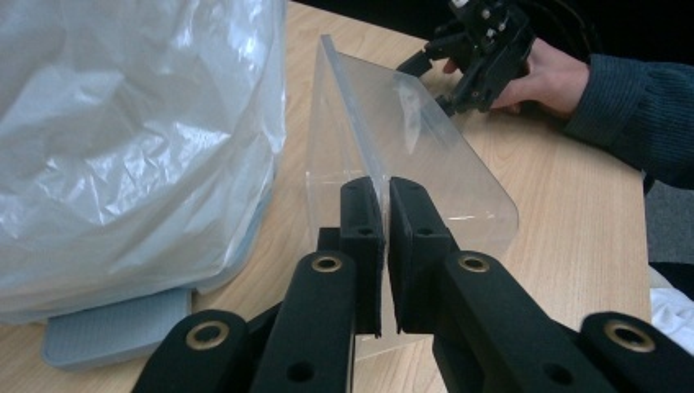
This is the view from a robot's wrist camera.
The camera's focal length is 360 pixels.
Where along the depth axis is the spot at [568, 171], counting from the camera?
331 millimetres
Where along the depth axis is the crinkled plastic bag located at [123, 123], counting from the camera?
102 millimetres
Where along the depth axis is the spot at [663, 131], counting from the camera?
307 millimetres
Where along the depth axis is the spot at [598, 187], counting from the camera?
320 millimetres
